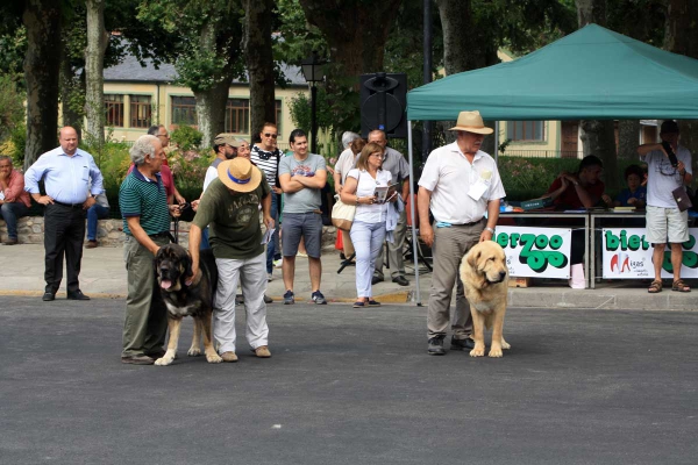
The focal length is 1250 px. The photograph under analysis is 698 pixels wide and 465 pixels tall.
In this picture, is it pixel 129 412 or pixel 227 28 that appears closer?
pixel 129 412

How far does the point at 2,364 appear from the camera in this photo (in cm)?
985

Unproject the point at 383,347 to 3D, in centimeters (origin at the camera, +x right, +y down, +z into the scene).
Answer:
(29, 98, 1074)

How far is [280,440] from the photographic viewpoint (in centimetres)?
721

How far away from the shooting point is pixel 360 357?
10.2 metres

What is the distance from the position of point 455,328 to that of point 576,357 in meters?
1.06

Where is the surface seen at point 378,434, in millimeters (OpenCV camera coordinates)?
(174, 1186, 7363)

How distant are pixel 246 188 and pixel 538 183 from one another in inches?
1035

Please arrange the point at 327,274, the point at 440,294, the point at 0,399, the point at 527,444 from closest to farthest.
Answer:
the point at 527,444, the point at 0,399, the point at 440,294, the point at 327,274

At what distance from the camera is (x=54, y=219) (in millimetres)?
13883

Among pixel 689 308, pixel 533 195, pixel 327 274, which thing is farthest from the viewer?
pixel 533 195

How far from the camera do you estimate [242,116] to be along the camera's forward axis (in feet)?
245

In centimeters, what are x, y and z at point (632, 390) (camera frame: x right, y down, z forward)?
(197, 110, 873)

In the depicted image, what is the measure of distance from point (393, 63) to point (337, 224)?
31.4m

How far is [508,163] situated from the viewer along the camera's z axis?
3972cm

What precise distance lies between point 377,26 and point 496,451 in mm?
14738

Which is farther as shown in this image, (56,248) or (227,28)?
(227,28)

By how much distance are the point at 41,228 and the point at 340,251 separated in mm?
5246

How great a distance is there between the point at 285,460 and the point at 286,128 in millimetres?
69073

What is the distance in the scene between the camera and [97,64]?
45.3 meters

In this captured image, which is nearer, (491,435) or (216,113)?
(491,435)

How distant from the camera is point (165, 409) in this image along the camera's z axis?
318 inches

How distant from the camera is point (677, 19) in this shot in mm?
24203
